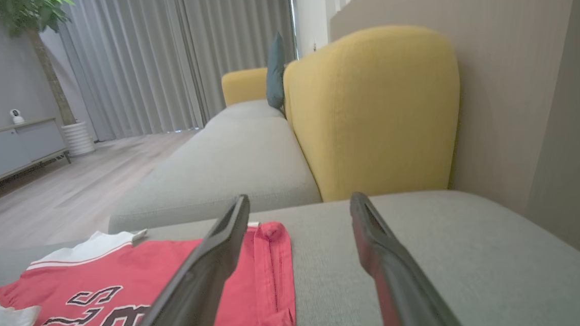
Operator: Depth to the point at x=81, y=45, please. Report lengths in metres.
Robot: 3.303 metres
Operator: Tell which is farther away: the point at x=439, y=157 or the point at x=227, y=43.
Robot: the point at x=227, y=43
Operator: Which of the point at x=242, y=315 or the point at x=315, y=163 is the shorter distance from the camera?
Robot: the point at x=242, y=315
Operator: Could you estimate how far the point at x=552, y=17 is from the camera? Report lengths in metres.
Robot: 0.357 metres
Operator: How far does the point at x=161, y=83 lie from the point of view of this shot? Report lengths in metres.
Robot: 3.520 metres
